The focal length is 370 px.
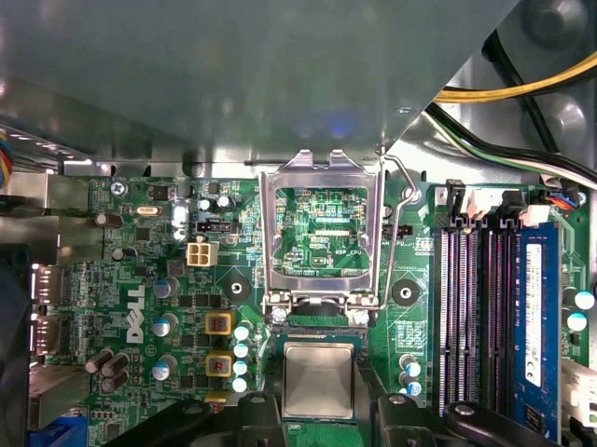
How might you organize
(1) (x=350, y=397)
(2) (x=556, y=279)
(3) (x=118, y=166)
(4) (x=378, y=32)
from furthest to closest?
(3) (x=118, y=166), (1) (x=350, y=397), (2) (x=556, y=279), (4) (x=378, y=32)

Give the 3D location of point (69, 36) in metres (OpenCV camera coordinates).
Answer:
(-0.041, -0.034, 0.065)

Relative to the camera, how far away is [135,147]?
148 mm

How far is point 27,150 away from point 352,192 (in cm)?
13.7

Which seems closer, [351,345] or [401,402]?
[401,402]

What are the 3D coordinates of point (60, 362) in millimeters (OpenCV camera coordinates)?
(-109, 62, 167)

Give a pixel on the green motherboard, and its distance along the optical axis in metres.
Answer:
(140, 279), 0.168 metres

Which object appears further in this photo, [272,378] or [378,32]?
[272,378]

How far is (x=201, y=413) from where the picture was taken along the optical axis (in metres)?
0.100

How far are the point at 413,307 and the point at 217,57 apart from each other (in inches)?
5.23

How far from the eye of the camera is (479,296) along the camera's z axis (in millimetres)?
160

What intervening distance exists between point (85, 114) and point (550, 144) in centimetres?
19.0

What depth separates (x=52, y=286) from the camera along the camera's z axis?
0.540 ft

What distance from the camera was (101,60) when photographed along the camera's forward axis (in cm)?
7.4

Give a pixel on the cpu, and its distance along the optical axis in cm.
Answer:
(317, 379), 15.6 cm

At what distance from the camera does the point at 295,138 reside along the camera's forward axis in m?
0.129

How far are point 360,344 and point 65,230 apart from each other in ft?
0.424

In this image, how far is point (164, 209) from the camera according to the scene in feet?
0.553

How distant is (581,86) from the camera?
17.3 centimetres
